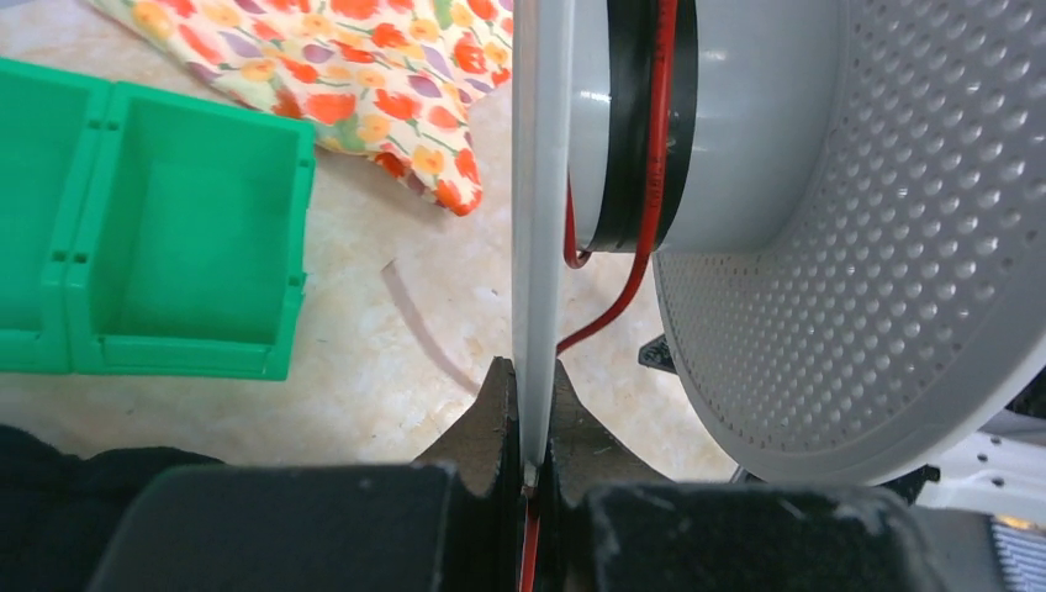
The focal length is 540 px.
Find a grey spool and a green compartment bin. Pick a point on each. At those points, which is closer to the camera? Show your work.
Grey spool: at (855, 333), depth ~ 10.7 cm
Green compartment bin: at (52, 101), depth ~ 33.7 cm
Compare the depths: 10.7 < 33.7
Answer: grey spool
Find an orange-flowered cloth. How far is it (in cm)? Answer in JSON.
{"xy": [375, 68], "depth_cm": 46.3}
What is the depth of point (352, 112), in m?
0.44
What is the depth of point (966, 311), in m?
0.09
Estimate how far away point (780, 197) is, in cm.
12.6
